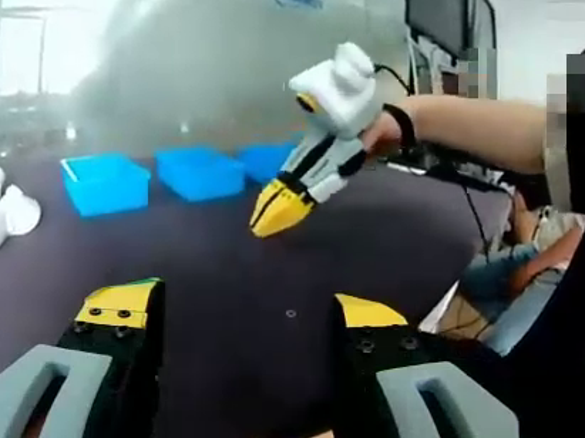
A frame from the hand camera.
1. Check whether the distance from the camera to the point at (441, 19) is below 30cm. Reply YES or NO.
NO.
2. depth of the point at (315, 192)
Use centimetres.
28.7cm.
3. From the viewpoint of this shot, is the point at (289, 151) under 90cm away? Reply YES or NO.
YES.
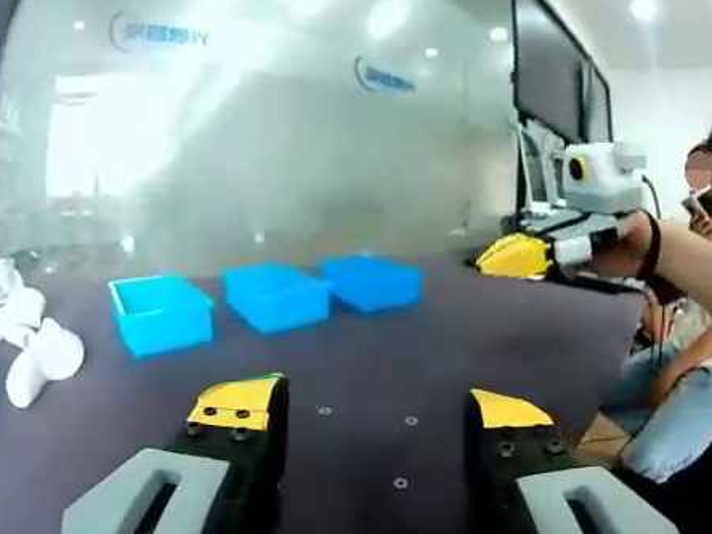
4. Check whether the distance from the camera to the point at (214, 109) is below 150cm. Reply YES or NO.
YES.
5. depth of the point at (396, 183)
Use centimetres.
97.4cm.
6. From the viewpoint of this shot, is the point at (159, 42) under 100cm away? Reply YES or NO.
YES.
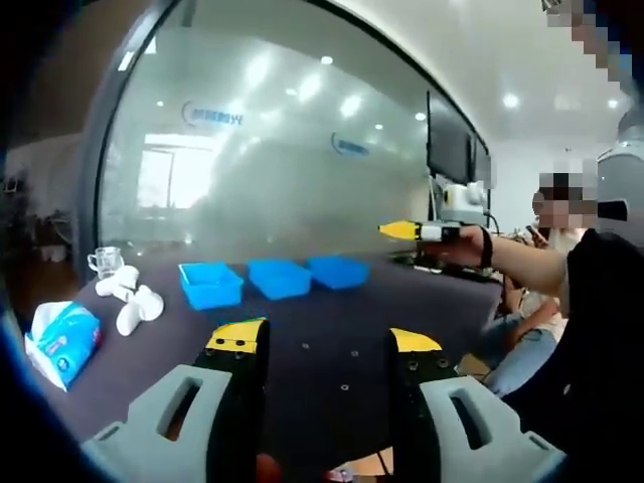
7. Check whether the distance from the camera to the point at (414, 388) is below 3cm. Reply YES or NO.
NO.
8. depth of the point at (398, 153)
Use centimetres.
117.8cm.
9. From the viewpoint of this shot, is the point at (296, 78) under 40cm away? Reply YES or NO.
NO.
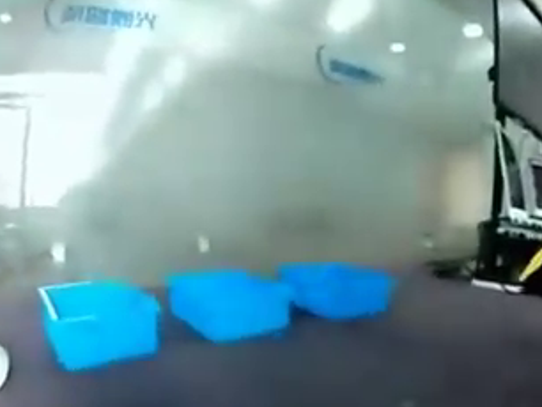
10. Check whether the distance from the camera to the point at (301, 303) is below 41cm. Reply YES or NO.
NO.
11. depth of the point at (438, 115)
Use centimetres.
114.6cm.
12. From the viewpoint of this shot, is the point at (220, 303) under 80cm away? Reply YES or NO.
YES.
